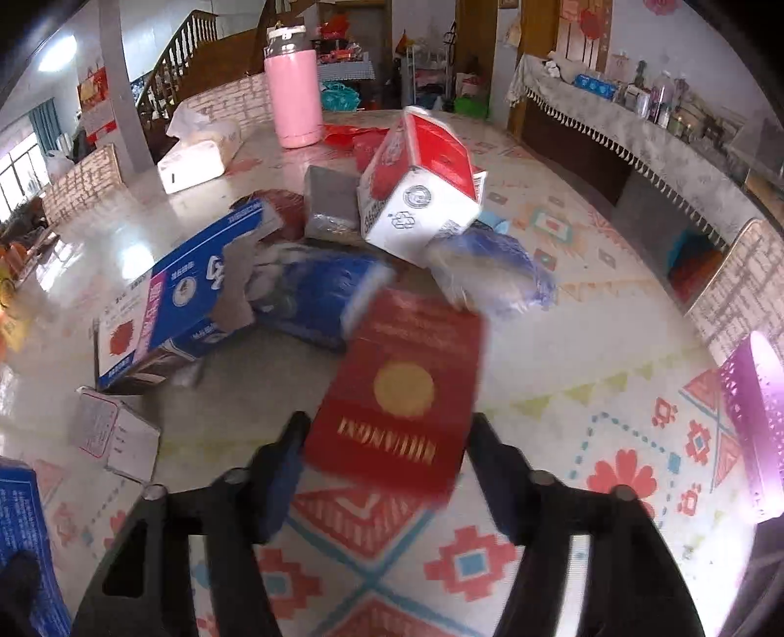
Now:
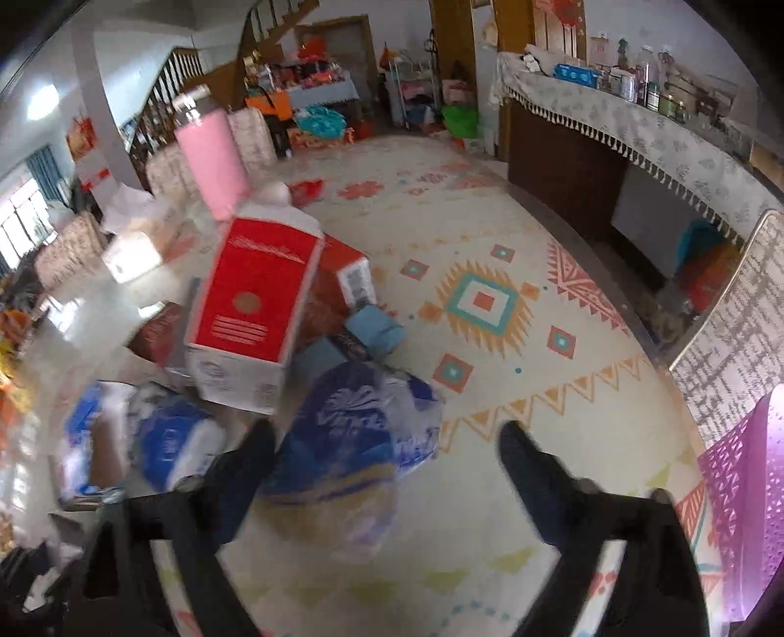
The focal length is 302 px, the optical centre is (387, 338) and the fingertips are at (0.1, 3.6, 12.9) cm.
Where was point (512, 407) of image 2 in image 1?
[588, 285]
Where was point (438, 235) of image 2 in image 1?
[507, 181]
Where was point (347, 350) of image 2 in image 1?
[479, 227]
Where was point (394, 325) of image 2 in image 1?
[502, 220]
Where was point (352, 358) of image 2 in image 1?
[485, 231]
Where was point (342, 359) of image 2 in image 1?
[477, 232]
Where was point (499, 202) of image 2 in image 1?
[544, 170]
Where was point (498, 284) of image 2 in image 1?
[559, 218]
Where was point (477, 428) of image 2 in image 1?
[570, 293]
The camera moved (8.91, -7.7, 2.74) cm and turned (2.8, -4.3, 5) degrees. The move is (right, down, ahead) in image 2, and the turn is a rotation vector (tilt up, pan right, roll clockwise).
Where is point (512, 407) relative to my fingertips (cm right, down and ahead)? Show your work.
In image 1: (588, 285)
Lens distortion: too large to triangulate
Estimated depth ≈ 14.1 cm
Right of the camera ≈ 6.4 cm
Down from the camera ≈ 3.5 cm
From the fingertips = (right, down, depth) - fingertips = (6.4, 3.5, 14.1) - (0.1, 3.6, 12.9) = (6.3, -0.1, 1.2) cm
Between the fingers? no
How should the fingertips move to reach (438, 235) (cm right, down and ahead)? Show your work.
In image 1: (507, 181)
Lens distortion: too large to triangulate
Estimated depth ≈ 23.9 cm
Right of the camera ≈ 4.3 cm
Down from the camera ≈ -8.6 cm
From the fingertips = (right, down, depth) - fingertips = (4.3, -8.6, 23.9) - (0.1, 3.6, 12.9) = (4.2, -12.2, 11.0) cm
Between the fingers? no
